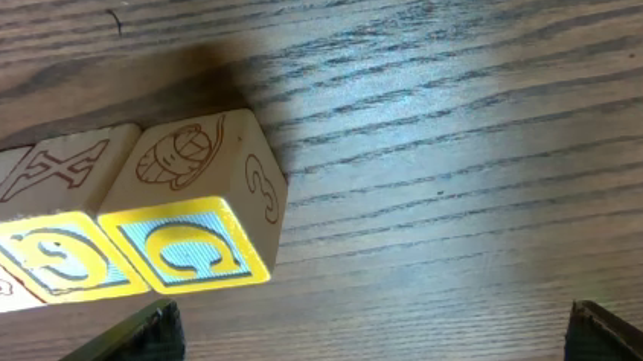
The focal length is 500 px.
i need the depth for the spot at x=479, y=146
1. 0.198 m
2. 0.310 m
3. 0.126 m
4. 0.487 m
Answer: 3
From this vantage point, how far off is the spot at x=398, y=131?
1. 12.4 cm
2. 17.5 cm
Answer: 1
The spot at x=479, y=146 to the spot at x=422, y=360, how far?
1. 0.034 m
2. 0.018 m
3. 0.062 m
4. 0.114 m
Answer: 4
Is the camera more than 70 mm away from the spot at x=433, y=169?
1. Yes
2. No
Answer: 1
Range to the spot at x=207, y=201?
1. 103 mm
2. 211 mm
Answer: 1
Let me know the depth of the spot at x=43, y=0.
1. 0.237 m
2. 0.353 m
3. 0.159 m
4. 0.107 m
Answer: 4
